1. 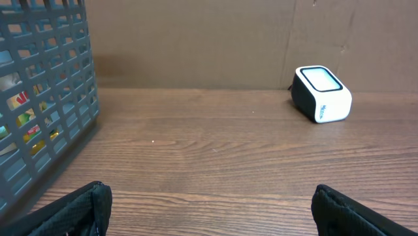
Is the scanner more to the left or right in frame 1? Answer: right
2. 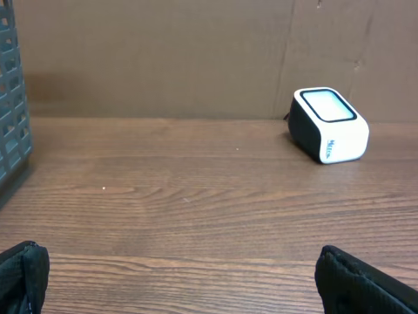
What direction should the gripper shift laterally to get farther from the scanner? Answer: left
